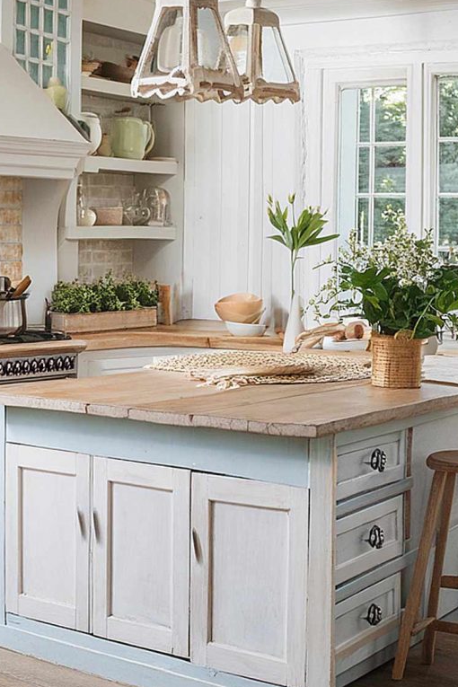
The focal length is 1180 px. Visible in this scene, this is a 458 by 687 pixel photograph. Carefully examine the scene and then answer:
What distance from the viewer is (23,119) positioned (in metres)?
5.88

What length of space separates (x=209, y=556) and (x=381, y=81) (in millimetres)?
4441

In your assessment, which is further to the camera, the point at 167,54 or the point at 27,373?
the point at 27,373

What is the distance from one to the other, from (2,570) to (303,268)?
3852 millimetres

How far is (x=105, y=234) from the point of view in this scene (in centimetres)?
704

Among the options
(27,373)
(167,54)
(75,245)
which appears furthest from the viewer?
(75,245)

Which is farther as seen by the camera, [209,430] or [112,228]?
[112,228]

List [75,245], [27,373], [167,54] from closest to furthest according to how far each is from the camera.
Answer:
1. [167,54]
2. [27,373]
3. [75,245]

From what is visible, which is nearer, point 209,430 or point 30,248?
point 209,430

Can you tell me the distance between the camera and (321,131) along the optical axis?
24.6 feet

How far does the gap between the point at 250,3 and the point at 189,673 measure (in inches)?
87.5

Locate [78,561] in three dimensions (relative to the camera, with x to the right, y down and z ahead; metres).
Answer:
(-0.51, 0.74, 3.99)

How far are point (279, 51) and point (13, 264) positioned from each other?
2998 mm

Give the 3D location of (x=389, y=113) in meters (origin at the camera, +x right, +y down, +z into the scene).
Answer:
(1.00, -1.44, 7.38)

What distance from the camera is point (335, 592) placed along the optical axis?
142 inches

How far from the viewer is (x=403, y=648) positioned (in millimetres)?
3948

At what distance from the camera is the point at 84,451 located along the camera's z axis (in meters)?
3.96

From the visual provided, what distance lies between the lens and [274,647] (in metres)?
3.60

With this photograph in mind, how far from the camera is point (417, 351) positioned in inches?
168

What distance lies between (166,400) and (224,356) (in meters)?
1.21

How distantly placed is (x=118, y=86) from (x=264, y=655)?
4330 millimetres

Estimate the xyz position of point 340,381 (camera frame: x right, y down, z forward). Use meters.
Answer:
(0.43, 0.14, 4.52)

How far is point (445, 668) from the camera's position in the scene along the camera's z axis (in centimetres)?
411
